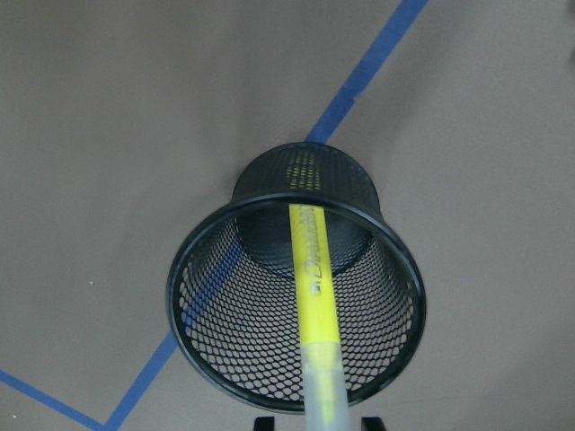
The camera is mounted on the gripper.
What's the distance from my viewpoint to the point at (219, 295)? Tell me briefly.
=> Looks like 7.7 inches.
Less than 7.2 inches from the camera: is that where the point at (277, 276) is? Write 1 for yes and 0 for no.
=> 0
Which has more distance from the camera: the point at (61, 191) or the point at (380, 416)? Tell me briefly.
=> The point at (380, 416) is further.
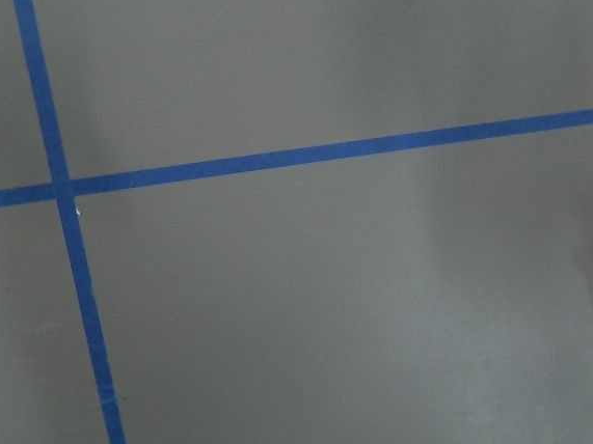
What's the distance from my viewpoint to the point at (325, 308)? Tell me briefly.
=> Looks like 12.7 inches.
Less than 5 inches from the camera: is that where the point at (442, 231) is? Write 1 for yes and 0 for no.
=> 0
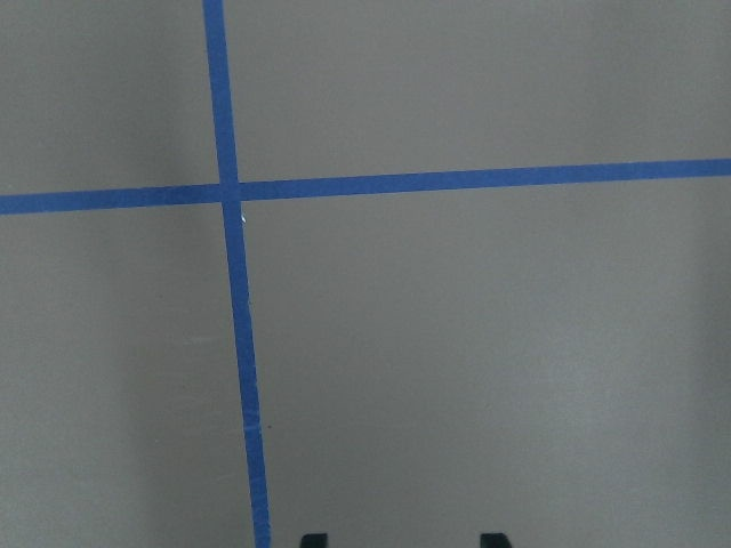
What's the distance from my viewpoint to the point at (390, 54)? Tell me briefly.
=> Looks like 11.3 inches.
Less than 5 inches from the camera: is that where the point at (572, 161) is? Write 1 for yes and 0 for no.
=> 0
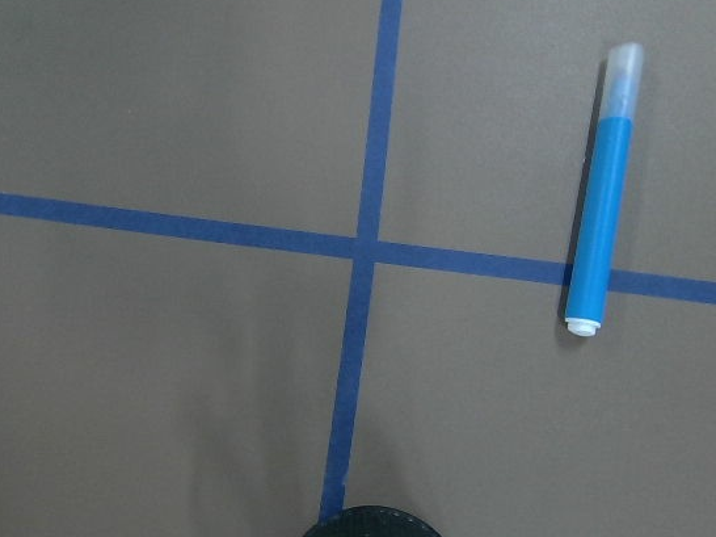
What's the distance from my viewpoint to the point at (525, 363)? Tell me briefly.
=> Looks like 10.8 inches.
Less than 6 inches from the camera: is that where the point at (652, 422) is? Write 1 for yes and 0 for no.
=> 0
